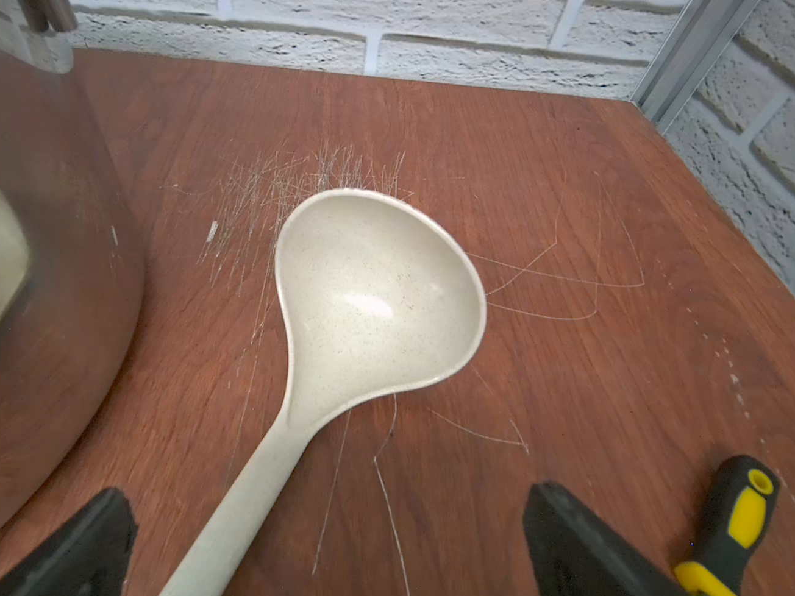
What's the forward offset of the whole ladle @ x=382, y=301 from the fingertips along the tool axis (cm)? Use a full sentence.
Ignoring sideways offset, the whole ladle @ x=382, y=301 is ahead of the fingertips along the approach axis by 12 centimeters.
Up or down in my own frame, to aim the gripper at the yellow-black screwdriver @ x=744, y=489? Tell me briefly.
The gripper should go down.
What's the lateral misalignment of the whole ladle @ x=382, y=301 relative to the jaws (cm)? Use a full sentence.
To be in line with the whole ladle @ x=382, y=301, the fingertips should slide 2 centimeters to the right.
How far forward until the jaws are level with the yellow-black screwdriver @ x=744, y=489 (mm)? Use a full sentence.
Projected onto the approach axis, the distance from the fingertips to the yellow-black screwdriver @ x=744, y=489 comes to 47 millimeters.
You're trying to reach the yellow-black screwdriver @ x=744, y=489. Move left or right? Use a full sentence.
Relative to the end effector, the yellow-black screwdriver @ x=744, y=489 falls on the right.
